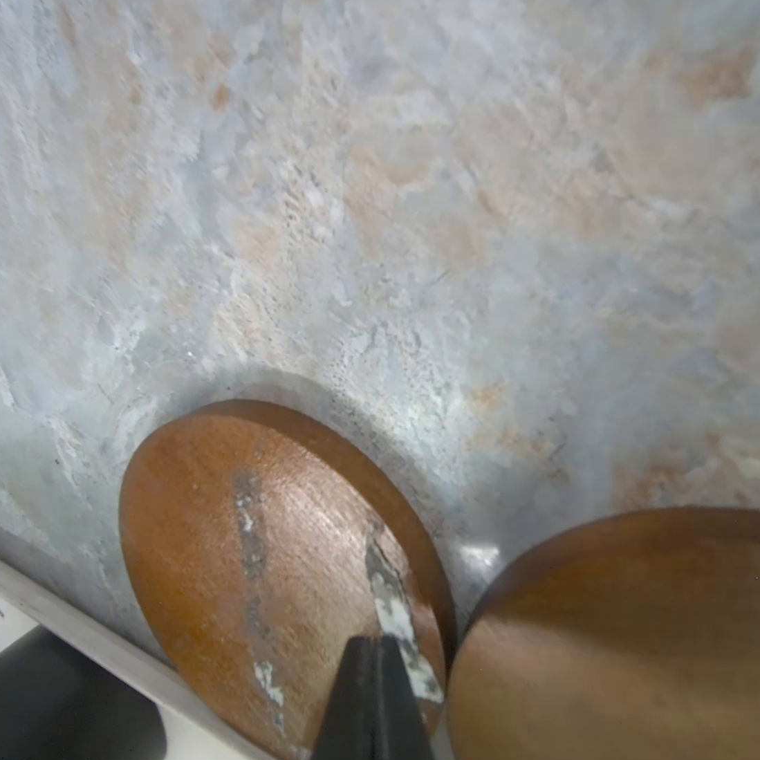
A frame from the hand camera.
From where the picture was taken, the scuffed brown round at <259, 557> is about 124 mm away.
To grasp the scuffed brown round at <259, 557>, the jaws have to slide left.
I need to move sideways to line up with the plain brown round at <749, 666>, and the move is 66 mm to the right.
